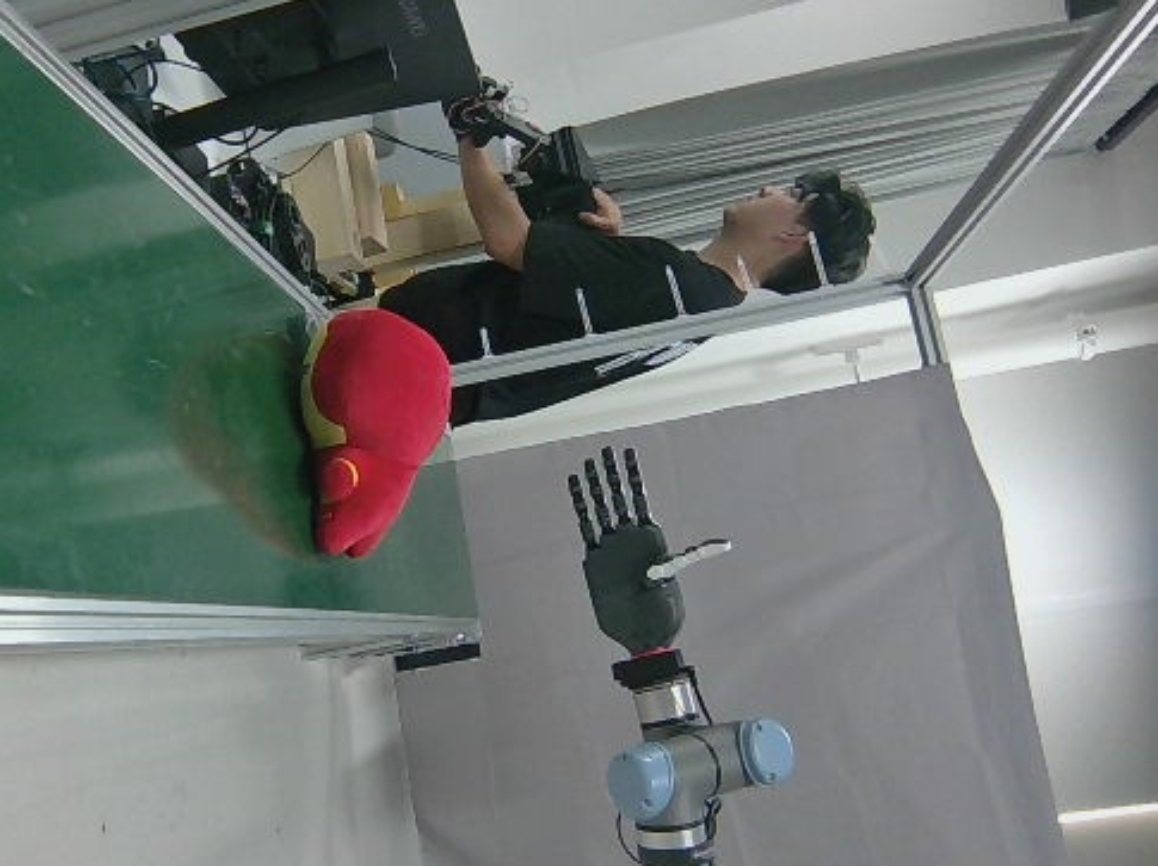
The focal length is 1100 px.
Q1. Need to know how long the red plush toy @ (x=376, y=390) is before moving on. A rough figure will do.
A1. Approximately 189 mm

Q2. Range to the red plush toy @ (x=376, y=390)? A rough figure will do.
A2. Approximately 842 mm

